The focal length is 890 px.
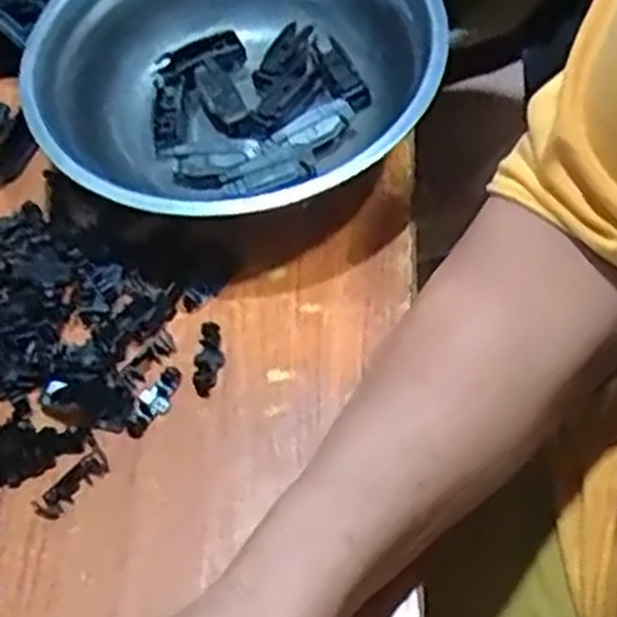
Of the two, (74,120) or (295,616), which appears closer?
(295,616)

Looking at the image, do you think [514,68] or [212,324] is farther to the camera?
[514,68]

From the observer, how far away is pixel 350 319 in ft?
1.360

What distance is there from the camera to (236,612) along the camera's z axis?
0.282 metres

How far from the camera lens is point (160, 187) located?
1.525ft

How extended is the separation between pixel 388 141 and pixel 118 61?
179mm

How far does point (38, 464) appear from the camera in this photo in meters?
0.391

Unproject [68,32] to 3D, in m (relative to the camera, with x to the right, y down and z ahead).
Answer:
(-0.127, -0.146, 0.473)

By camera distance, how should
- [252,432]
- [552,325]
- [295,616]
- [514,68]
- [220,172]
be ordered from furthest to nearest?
[514,68], [220,172], [252,432], [552,325], [295,616]

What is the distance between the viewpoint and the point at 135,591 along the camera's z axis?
361 mm

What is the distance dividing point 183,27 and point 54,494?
10.67 inches

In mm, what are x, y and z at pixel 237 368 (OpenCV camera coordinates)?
(-33, 28, 409)

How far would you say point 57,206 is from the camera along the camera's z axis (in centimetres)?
46.7

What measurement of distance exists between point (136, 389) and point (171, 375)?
16mm

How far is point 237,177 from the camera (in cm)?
45.0

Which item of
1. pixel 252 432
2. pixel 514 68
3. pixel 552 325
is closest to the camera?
pixel 552 325

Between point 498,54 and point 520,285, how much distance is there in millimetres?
408

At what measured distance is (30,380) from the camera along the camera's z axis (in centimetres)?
41.1

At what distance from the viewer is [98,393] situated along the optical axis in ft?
1.305

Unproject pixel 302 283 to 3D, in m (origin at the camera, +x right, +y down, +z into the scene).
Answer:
(-0.003, -0.012, 0.428)

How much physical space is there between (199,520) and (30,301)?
13.2cm

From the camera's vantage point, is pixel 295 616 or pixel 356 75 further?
pixel 356 75

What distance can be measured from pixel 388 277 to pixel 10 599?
8.47 inches
